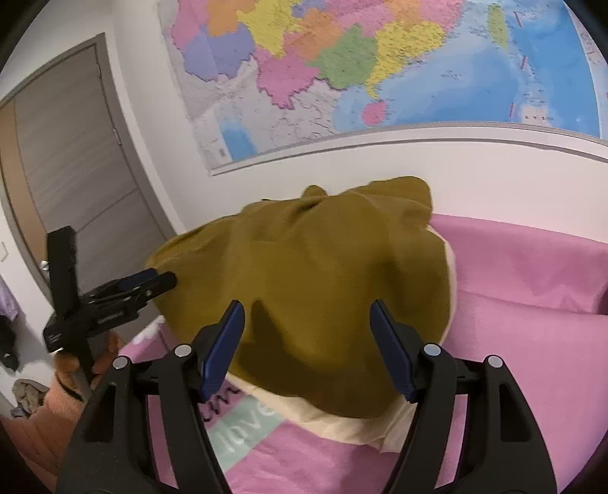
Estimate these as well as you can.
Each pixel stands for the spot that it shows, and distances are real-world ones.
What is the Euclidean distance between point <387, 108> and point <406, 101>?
They're about 2.5 centimeters apart.

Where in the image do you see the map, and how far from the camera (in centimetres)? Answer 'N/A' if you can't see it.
<380, 57>, 18.0 centimeters

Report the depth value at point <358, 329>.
Depth: 12.5 centimeters.

